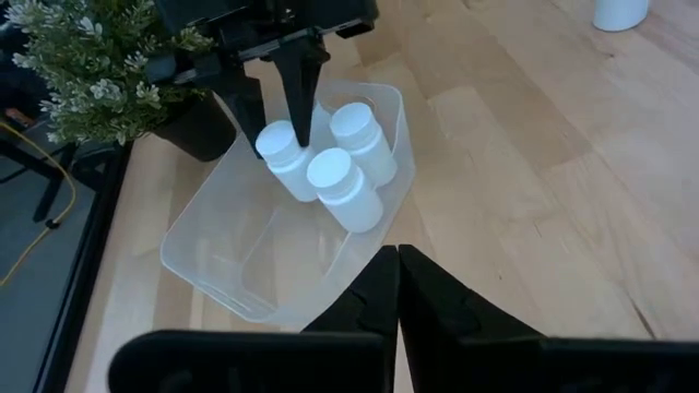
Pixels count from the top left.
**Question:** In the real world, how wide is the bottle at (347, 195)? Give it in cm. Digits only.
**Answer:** 3.8

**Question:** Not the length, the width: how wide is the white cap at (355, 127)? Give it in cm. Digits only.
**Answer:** 3.4

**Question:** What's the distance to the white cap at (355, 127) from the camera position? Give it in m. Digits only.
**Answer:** 0.276

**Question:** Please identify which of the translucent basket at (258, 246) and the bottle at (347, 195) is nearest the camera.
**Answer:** bottle

